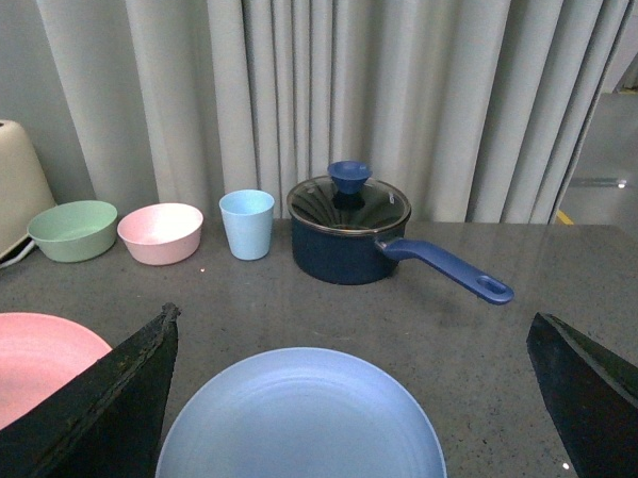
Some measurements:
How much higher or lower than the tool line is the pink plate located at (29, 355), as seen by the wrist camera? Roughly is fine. A correction of 0.24 m down.
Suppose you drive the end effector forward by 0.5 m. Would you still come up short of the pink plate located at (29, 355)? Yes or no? no
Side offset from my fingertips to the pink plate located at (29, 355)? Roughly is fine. It comes to 0.29 m to the left.
